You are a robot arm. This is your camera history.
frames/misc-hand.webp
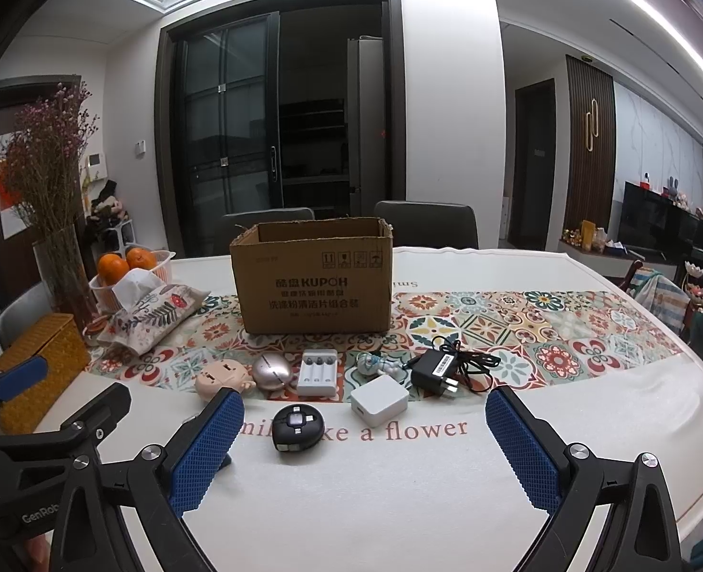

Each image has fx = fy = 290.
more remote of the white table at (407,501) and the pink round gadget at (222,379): the pink round gadget
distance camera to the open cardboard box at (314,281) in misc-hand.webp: 40.0 centimeters
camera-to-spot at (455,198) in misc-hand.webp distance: 154.8 centimeters
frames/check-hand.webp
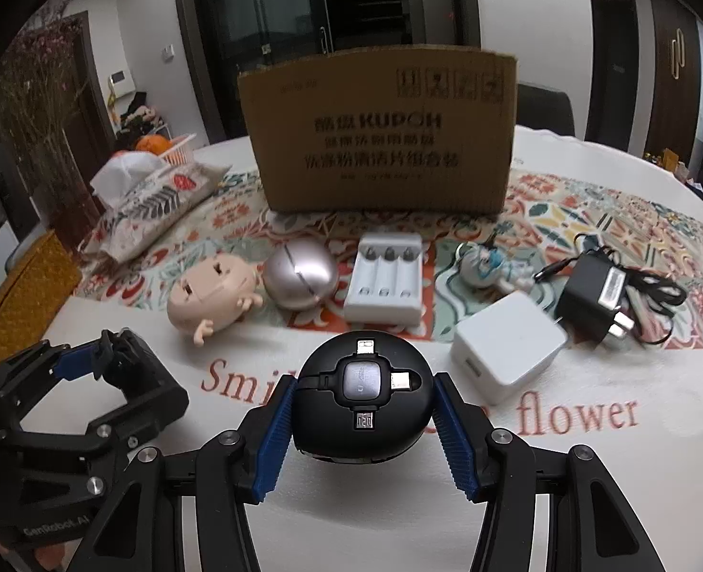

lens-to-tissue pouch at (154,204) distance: 30.1 centimeters
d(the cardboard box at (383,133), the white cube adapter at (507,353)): 17.9 centimeters
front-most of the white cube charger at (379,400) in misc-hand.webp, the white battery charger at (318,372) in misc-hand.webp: the white cube charger
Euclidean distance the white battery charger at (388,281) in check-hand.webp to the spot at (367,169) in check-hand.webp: 10.5 centimeters
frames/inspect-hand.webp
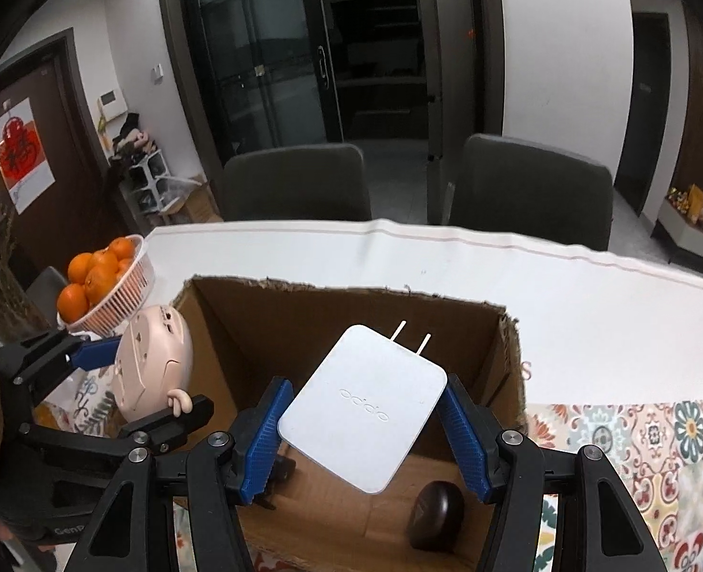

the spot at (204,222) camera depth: 162.0 centimeters
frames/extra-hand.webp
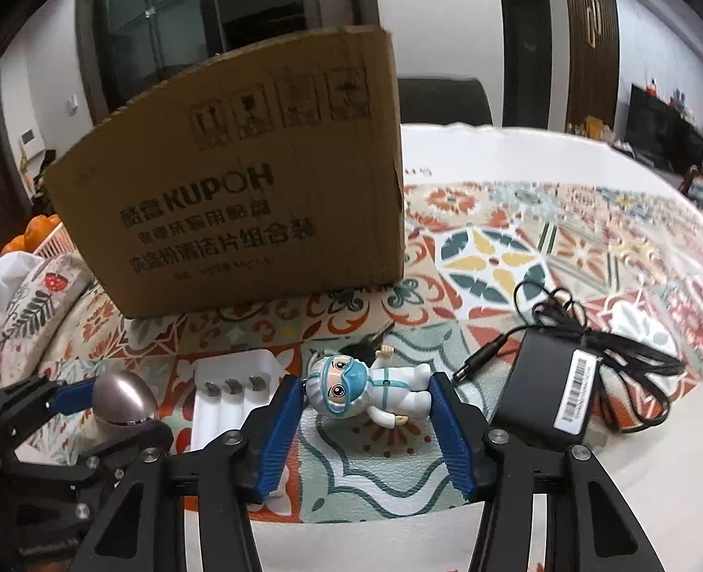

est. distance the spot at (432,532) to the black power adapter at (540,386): 7.4 centimeters
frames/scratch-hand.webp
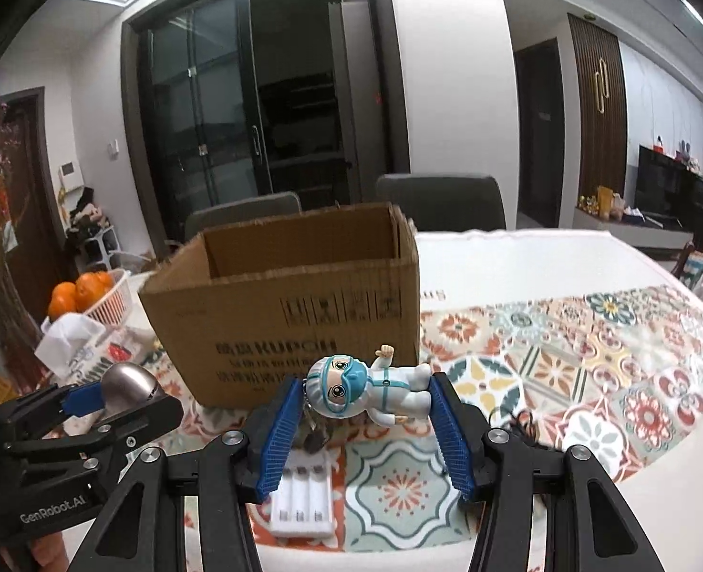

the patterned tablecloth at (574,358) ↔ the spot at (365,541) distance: 29.1 centimeters
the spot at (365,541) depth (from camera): 14.8 centimeters
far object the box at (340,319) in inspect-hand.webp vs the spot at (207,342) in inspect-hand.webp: the spot at (207,342) in inspect-hand.webp
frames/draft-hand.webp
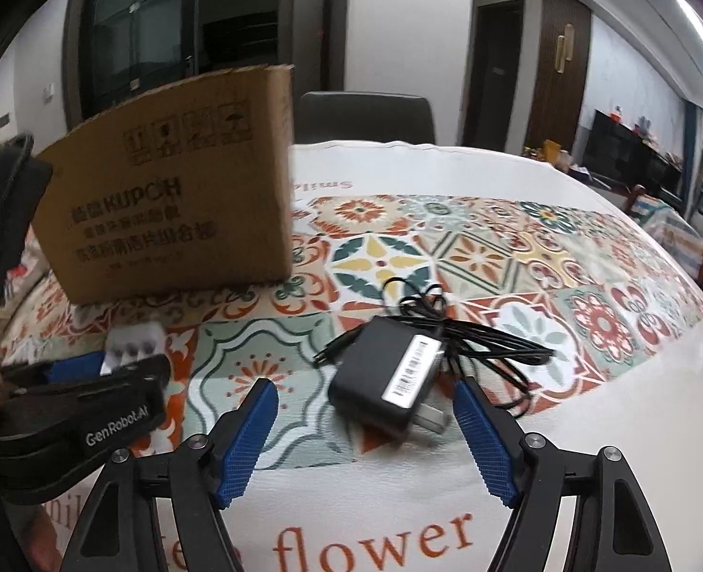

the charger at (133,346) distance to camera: 14.3 centimeters
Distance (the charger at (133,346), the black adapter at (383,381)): 15.1 centimeters
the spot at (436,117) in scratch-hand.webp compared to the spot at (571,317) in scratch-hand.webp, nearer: the spot at (571,317) in scratch-hand.webp
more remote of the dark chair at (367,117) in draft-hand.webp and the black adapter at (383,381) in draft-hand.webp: the dark chair
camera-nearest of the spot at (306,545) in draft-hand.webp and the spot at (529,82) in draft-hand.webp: the spot at (306,545) in draft-hand.webp
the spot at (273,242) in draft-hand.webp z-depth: 18.8 centimeters
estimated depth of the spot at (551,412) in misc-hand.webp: 26.6 centimeters
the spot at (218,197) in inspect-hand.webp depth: 162.7 centimeters
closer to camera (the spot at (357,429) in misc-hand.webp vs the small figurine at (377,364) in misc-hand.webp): the spot at (357,429) in misc-hand.webp
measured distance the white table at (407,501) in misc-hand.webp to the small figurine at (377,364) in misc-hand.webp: 17.4 centimeters
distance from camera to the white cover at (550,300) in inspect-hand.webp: 32.5 centimeters
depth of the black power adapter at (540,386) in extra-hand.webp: 9.4 centimeters
